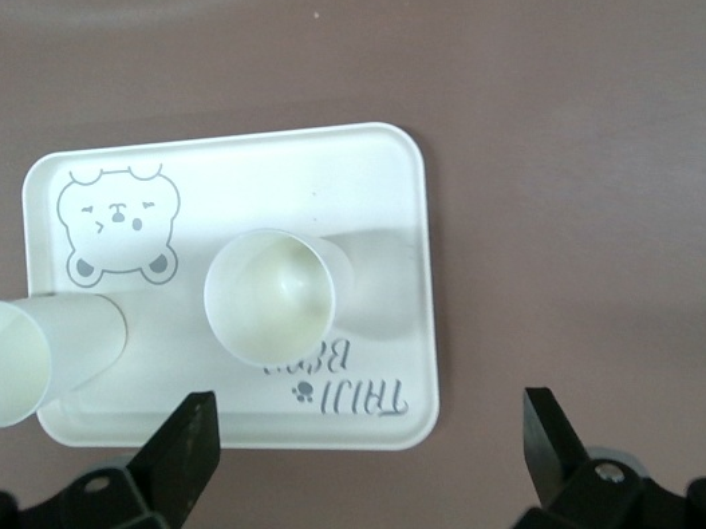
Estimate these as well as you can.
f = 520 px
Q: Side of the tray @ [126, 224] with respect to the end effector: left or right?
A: left
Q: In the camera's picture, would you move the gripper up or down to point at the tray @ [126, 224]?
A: up
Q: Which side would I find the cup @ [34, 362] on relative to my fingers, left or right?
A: left
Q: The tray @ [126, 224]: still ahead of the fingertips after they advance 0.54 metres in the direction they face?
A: no
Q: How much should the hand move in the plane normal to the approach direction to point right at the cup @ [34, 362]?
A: left by 0.236 metres / down by 0.063 metres
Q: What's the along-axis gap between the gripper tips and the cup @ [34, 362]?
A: 0.176 metres
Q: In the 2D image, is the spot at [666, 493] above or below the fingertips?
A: below
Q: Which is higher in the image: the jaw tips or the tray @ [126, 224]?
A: the tray @ [126, 224]
